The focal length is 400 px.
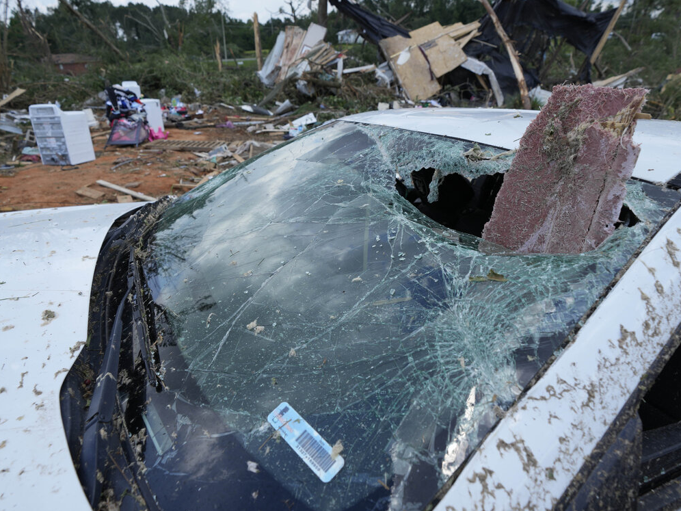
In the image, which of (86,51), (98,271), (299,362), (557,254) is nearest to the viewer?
(299,362)

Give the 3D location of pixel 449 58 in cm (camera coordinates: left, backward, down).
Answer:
(-267, -1008, -479)

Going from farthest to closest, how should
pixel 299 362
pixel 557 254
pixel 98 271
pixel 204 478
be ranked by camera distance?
pixel 98 271
pixel 557 254
pixel 299 362
pixel 204 478

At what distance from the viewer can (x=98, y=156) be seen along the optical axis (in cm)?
850

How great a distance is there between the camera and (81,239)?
1.69 meters

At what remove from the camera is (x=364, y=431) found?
32.8 inches

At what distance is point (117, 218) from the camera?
1.92m

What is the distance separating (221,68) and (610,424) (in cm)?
1970

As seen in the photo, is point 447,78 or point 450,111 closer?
point 450,111

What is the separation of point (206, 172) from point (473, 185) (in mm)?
6063

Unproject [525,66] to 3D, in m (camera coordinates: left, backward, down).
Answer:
(-4.67, -10.42, -4.76)

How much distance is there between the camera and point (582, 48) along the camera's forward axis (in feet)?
30.5

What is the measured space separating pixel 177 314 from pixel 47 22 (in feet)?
141

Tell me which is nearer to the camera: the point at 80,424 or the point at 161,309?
the point at 80,424

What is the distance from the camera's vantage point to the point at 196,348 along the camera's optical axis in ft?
3.60

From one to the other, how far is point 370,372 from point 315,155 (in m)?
1.22

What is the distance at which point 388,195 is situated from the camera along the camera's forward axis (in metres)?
1.56

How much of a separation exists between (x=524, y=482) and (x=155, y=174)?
7.64 m

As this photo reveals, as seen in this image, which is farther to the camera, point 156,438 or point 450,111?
point 450,111

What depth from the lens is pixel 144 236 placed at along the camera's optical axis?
1.68 meters

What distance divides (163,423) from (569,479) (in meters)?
0.85

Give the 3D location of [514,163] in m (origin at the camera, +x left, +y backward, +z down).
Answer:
(-0.57, -1.34, -0.30)

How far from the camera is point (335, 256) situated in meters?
1.27
